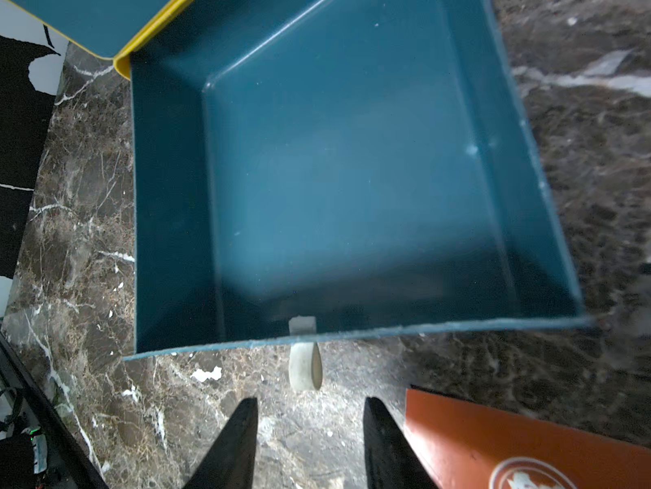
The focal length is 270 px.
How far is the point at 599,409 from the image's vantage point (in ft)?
0.35

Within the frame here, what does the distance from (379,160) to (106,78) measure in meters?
0.39

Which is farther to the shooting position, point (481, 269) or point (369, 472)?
point (481, 269)

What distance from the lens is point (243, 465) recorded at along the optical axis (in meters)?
0.07

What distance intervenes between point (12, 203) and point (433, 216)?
2.136ft

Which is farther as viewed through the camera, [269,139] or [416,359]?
[269,139]

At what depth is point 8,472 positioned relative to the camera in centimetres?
24.2

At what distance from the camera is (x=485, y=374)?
0.12 meters

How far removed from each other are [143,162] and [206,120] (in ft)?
0.22

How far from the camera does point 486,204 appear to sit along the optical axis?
0.13 m

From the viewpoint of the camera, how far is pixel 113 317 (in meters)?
0.26

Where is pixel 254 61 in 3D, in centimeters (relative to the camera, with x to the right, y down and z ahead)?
(-5.3, -12.4, 20.0)

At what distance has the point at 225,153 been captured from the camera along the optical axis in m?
0.20

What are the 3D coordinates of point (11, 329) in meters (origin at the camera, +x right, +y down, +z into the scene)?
(-0.474, 0.118, 0.378)

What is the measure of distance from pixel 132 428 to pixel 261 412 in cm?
14.7

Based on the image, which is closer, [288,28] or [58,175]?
[288,28]

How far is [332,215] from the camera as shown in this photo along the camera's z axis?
6.39 inches

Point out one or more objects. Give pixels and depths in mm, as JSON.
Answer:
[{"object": "drawer", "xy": [171, 211], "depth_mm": 174}]
